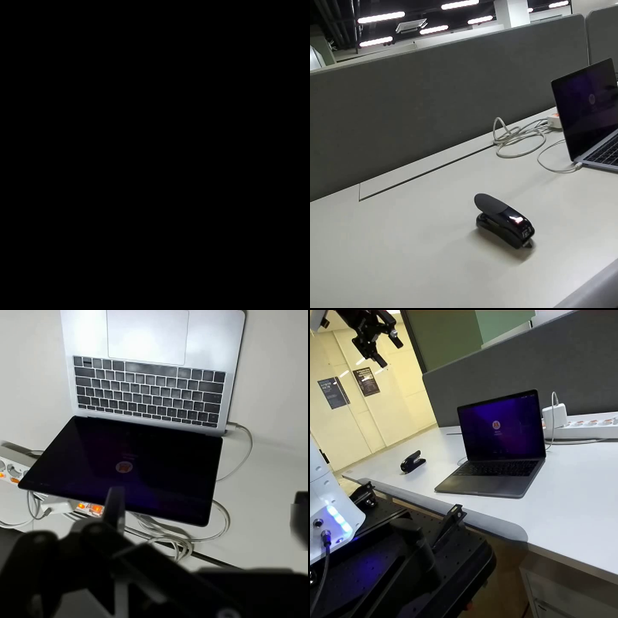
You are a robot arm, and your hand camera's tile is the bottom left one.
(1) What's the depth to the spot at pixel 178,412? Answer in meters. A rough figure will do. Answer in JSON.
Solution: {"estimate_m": 0.58}
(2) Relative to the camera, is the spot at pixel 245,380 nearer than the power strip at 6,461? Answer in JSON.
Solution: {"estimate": true}
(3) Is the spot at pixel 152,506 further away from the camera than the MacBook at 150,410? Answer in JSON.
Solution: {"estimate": false}
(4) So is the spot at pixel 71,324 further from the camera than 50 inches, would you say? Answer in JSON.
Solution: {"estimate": false}
